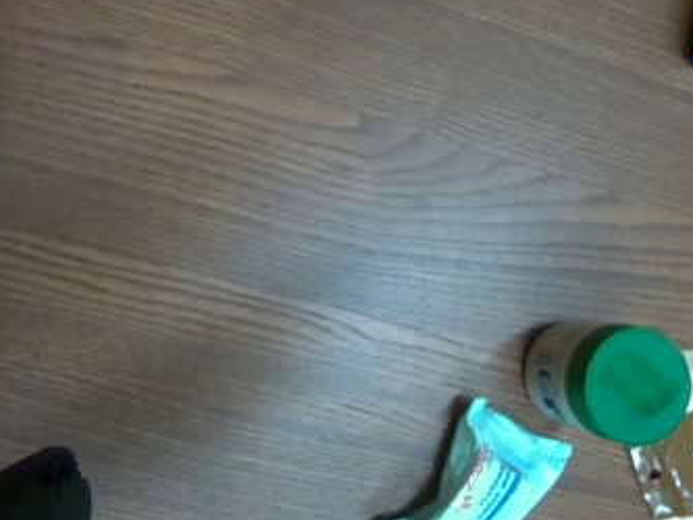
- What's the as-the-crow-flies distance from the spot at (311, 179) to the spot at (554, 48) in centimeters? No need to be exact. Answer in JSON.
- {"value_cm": 19}
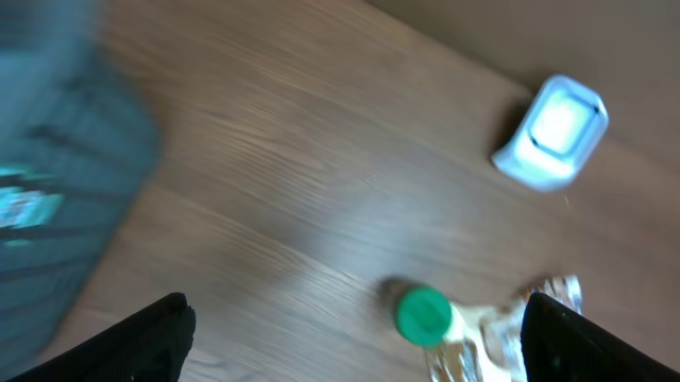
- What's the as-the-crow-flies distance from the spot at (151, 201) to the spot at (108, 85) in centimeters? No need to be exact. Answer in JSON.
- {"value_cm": 15}
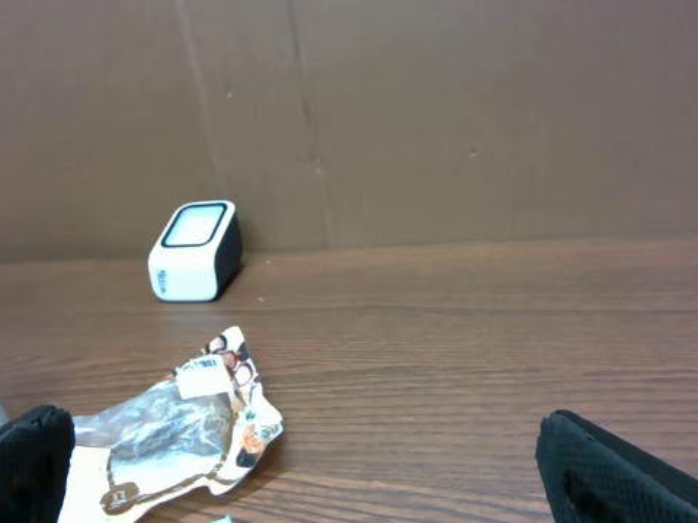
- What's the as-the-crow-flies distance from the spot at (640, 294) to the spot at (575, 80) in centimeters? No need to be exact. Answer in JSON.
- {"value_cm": 23}
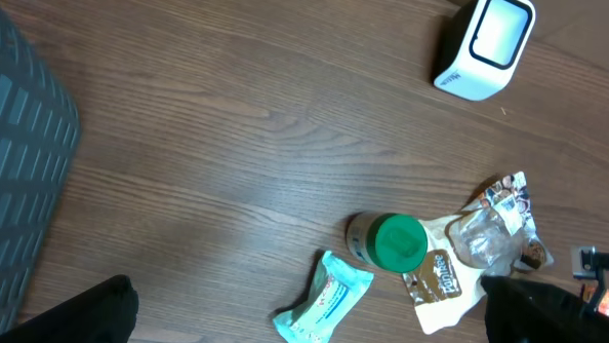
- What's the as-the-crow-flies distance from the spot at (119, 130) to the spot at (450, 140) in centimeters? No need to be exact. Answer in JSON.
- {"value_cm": 45}
